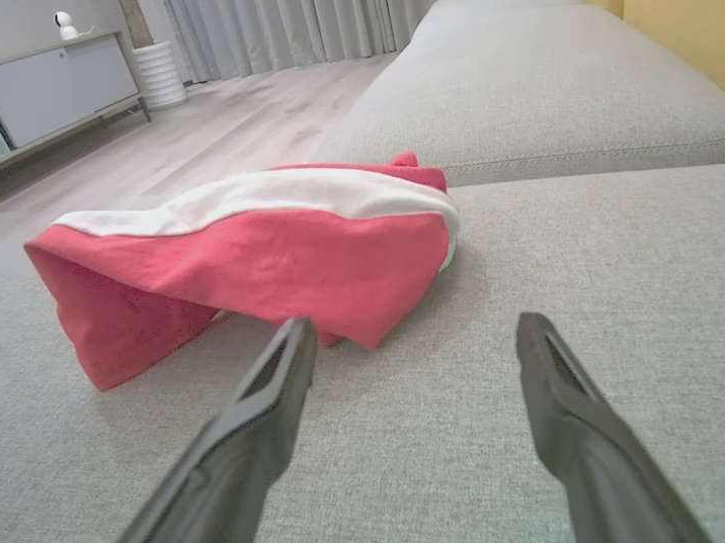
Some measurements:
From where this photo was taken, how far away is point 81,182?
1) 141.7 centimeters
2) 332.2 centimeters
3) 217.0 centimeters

3

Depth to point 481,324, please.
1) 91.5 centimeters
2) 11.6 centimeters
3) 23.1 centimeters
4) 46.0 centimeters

3

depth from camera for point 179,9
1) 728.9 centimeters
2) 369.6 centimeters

2

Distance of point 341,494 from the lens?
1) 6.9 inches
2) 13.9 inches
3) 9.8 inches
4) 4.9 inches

1

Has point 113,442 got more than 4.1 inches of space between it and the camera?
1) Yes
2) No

1

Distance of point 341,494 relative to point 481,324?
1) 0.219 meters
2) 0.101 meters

2

